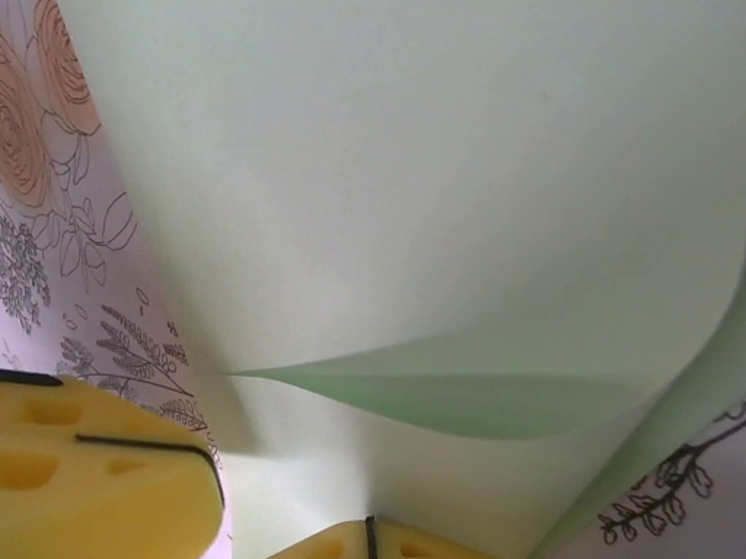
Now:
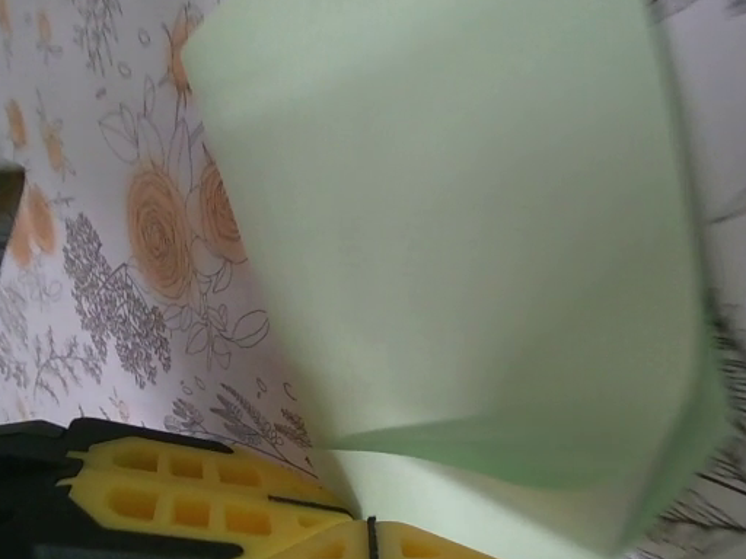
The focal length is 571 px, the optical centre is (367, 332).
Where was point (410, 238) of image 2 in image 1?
[281, 16]
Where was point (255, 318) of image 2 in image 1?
[121, 205]
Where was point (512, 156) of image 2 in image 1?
out of view
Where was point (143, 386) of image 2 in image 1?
[30, 331]
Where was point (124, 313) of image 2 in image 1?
out of view
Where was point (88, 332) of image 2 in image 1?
out of view
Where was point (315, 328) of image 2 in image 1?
[187, 198]
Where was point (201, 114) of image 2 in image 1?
out of view
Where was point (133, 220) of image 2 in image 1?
out of view
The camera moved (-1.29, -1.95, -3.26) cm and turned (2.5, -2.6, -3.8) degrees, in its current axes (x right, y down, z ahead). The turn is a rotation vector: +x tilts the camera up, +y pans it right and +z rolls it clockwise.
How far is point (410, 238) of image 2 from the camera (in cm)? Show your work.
Same point in image 1: (281, 16)
Lens distortion: small
Corrected for the turn = (281, 16) rotated by (-2.5, 2.6, 3.8) degrees = (329, 45)
Parallax in y = 45 - 238 = -193 px
Pixels from centre = 45 - 332 = -287 px
Depth = (focal length * move down - pixels from centre * move ahead) / parallax = (571 * (-1.95) - (-287) * (-3.26)) / (-193) = (-1113.45 - 935.62) / (-193) = -2049.07 / (-193) = 10.6 cm
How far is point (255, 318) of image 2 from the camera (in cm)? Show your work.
Same point in image 1: (121, 205)
Lens distortion: small
Corrected for the turn = (121, 205) rotated by (-2.5, 2.6, 3.8) degrees = (161, 218)
Parallax in y = 218 - 318 = -100 px
Pixels from centre = 218 - 332 = -114 px
Depth = (focal length * move down - pixels from centre * move ahead) / parallax = (571 * (-1.95) - (-114) * (-3.26)) / (-100) = (-1113.45 - 371.64) / (-100) = -1485.09 / (-100) = 14.9 cm
